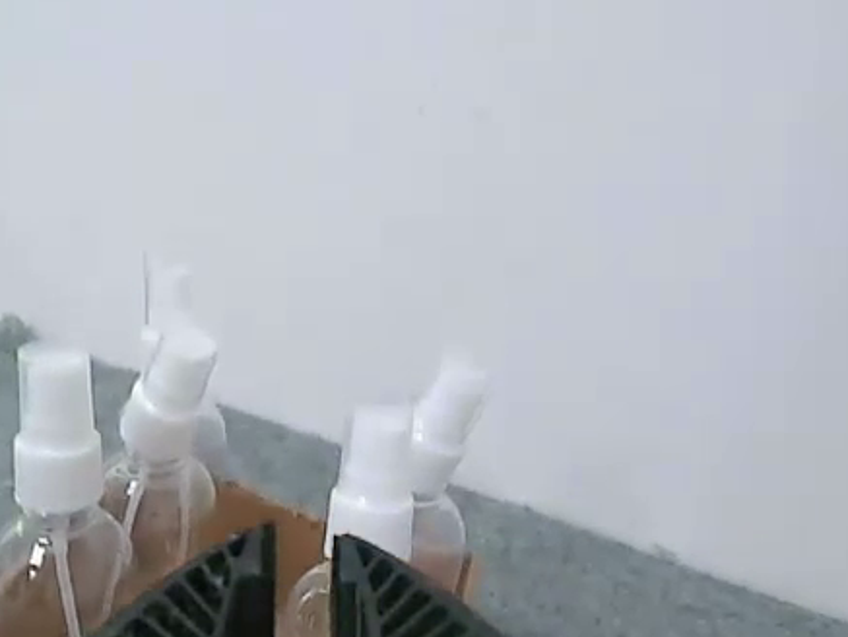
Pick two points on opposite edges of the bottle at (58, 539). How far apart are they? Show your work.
Actual size ≈ 3.6 cm
Opposite edges: (0, 530), (127, 550)
Apparent size = √((127 - 0)² + (550 - 530)²) = 129 px
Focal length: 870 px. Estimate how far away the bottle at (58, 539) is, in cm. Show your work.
Depth = focal length × actual size / apparent size = 870 × 3.6 / 129 = 24.3 cm
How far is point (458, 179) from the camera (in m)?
0.435
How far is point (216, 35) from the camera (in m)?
0.456
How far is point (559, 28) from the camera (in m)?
0.395
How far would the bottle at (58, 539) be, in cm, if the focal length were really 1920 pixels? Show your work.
Depth = focal length × actual size / apparent size = 1920 × 3.6 / 129 = 53.6 cm
